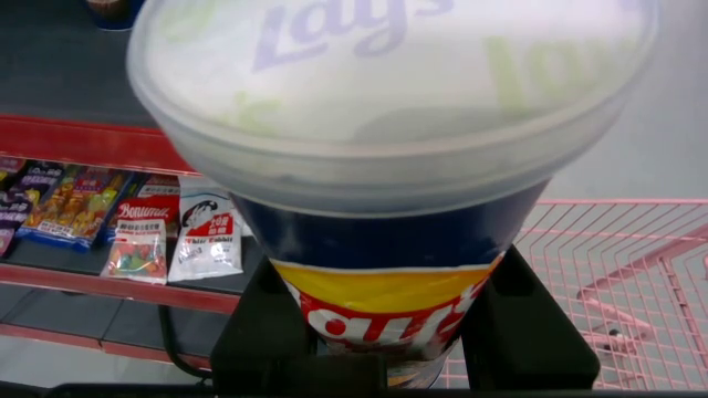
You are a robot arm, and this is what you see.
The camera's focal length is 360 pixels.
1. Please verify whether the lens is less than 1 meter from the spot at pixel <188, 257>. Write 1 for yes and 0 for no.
1
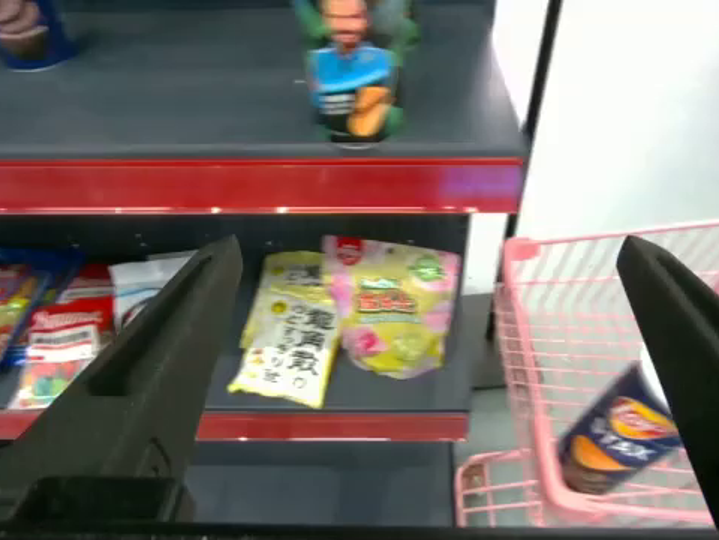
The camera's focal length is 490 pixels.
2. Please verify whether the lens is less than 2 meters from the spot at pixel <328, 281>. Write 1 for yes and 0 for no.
1
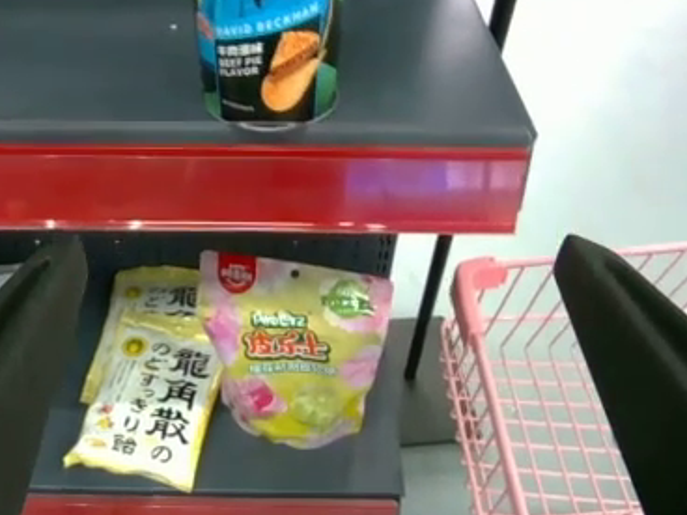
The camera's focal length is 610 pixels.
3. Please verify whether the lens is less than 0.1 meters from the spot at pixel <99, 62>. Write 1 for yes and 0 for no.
0
